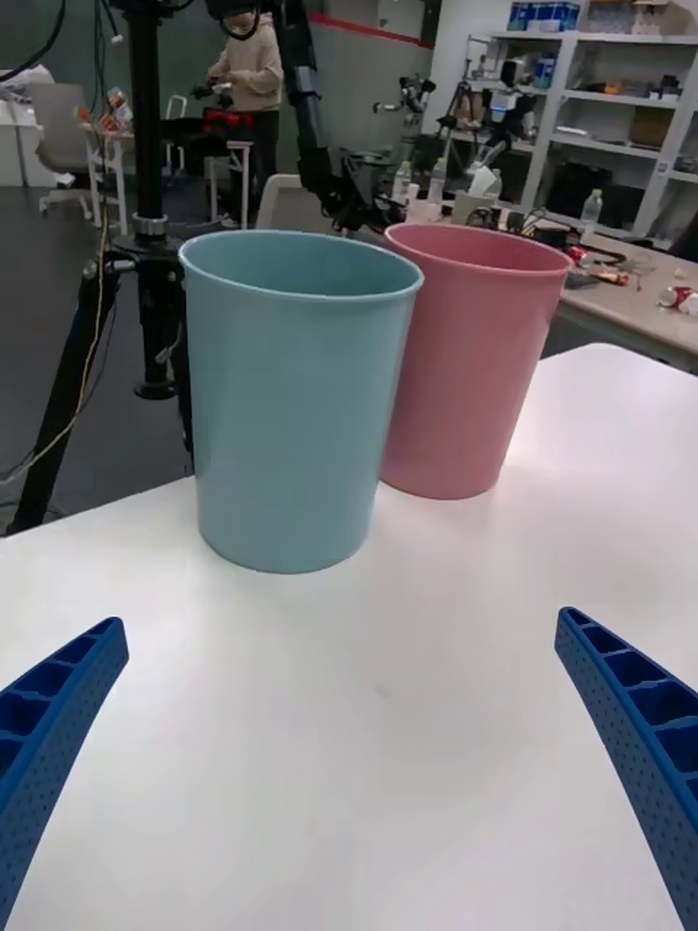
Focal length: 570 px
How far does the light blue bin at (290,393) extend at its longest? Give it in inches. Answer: close to 10.5 inches
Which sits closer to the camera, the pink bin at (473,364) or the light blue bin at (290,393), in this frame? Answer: Going with the light blue bin.
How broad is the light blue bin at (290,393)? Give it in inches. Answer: roughly 5.7 inches
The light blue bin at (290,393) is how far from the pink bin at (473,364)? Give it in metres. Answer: My estimate is 0.185 metres.
